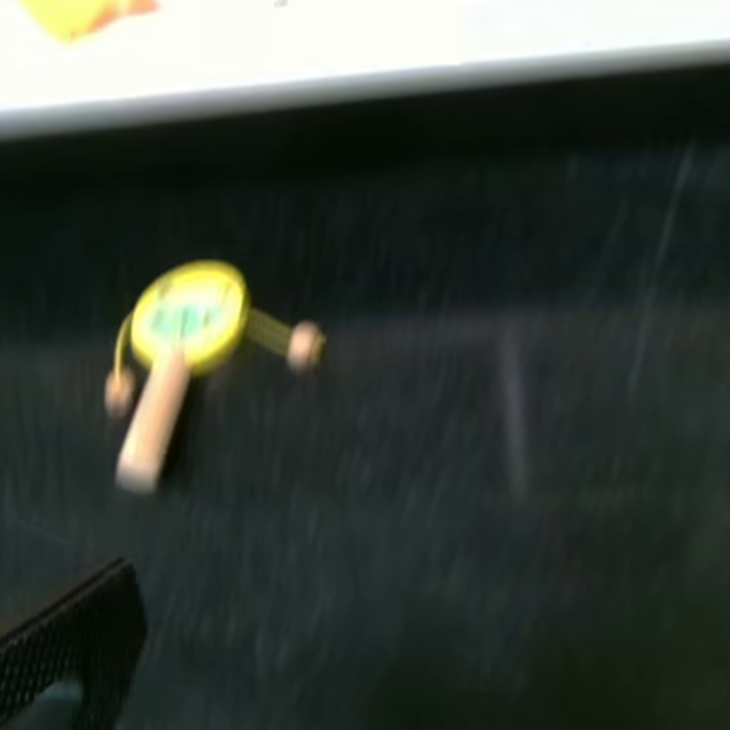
the wooden rattle drum approach depth from the fingertips: 197 mm
left/right shift for the wooden rattle drum: 122 mm left
